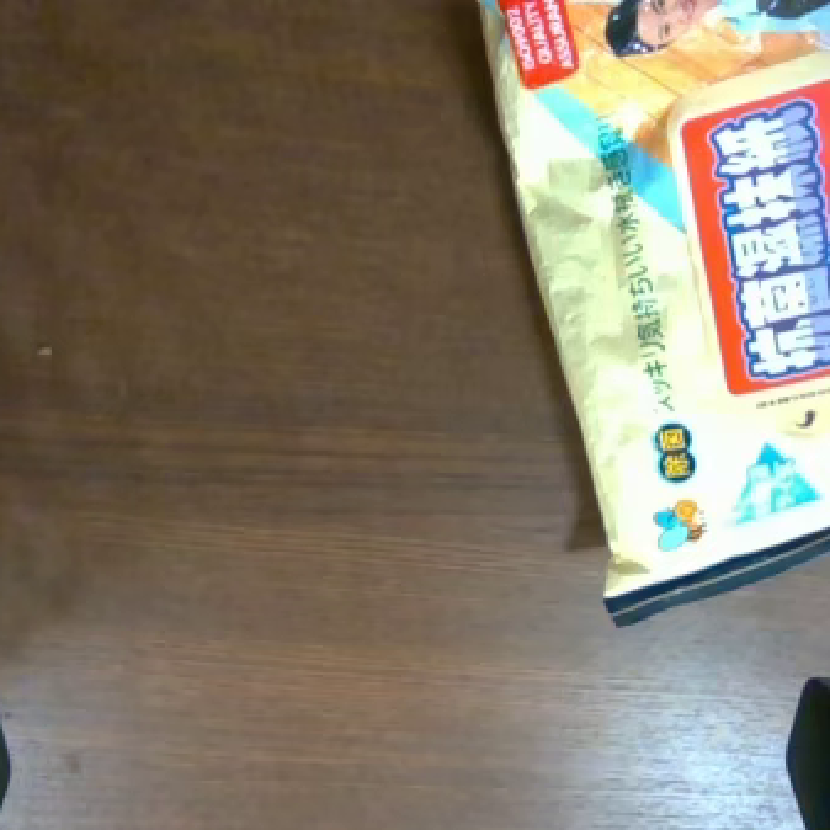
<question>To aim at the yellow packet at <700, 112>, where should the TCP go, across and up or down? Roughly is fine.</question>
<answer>For the TCP to aim directly at the yellow packet at <700, 112>, the required in-plane correction is 9 cm right and 6 cm up.</answer>
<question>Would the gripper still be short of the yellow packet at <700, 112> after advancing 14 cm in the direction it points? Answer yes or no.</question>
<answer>yes</answer>
